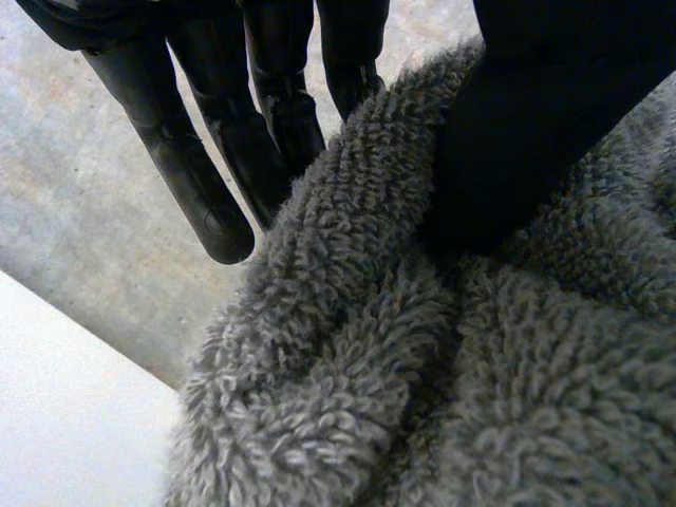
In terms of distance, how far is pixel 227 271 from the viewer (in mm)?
418

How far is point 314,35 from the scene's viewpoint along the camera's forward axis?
43.7 centimetres

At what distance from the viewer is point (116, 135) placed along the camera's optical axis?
1.359ft

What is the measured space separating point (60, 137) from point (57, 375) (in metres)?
0.239

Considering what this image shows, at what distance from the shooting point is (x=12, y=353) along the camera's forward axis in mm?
309

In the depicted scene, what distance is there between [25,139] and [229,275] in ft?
0.790

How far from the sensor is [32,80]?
1.343 ft

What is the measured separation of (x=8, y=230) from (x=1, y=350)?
0.498 feet

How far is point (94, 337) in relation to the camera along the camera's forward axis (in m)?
0.387

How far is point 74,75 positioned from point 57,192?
4.72 inches

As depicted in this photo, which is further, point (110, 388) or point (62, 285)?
point (62, 285)

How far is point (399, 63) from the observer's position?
44.3cm

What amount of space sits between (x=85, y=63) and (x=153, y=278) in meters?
0.228

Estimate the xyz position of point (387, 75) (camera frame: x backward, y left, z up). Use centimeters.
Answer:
(-44.0, -5.1, 19.4)

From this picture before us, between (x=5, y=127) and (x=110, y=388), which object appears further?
(x=5, y=127)

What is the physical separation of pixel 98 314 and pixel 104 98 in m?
0.216

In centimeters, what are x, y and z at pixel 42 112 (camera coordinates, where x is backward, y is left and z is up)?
(-40.9, 29.5, 14.4)

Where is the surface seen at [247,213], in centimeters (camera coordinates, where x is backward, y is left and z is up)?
(-42.2, 9.3, 4.4)

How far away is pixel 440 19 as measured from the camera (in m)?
0.450

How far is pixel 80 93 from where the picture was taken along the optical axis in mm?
413
